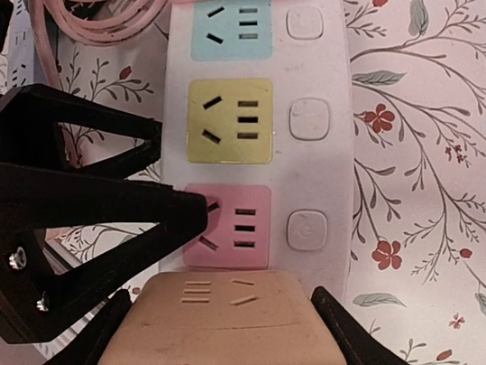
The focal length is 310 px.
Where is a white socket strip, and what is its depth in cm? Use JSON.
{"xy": [307, 175], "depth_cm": 11.2}
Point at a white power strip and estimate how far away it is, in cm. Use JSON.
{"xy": [259, 111], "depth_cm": 11.8}
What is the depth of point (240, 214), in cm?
11.5
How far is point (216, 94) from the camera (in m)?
0.12
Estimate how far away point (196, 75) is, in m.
0.12
